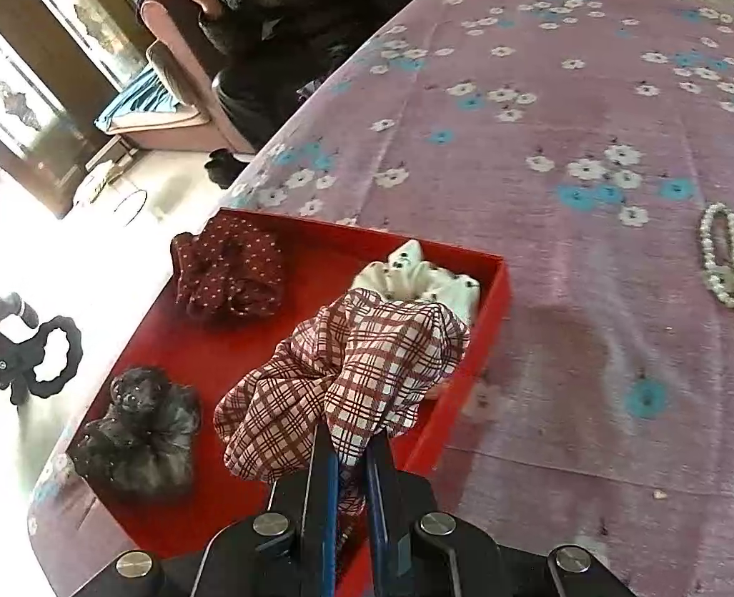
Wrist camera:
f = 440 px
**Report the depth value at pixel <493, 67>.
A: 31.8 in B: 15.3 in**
B

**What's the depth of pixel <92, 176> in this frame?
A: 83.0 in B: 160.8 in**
A

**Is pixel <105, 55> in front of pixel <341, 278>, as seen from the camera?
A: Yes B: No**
B

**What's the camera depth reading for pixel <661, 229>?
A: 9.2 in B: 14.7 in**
A

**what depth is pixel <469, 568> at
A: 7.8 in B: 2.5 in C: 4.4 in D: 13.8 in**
B

